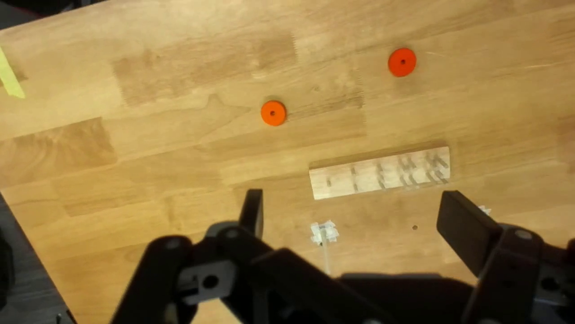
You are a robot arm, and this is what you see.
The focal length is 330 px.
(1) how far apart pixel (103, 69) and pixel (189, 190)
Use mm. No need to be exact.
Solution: 223 mm
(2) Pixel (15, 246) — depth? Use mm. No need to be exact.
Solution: 1524 mm
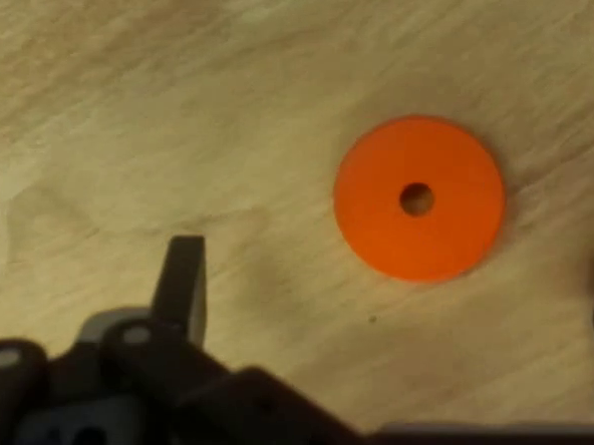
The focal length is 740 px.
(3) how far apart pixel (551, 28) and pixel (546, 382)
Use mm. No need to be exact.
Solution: 81 mm
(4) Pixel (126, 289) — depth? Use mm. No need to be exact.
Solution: 181 mm
